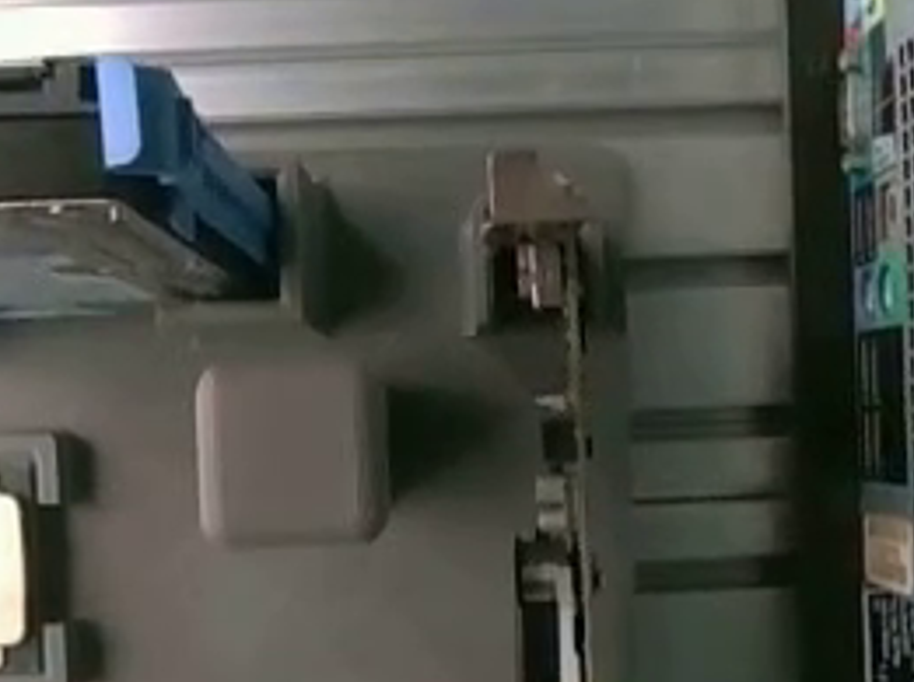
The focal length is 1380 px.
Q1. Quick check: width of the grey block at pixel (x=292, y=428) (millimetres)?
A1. Probably around 29 millimetres.

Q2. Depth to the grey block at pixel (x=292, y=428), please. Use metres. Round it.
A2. I'd say 0.22 metres.

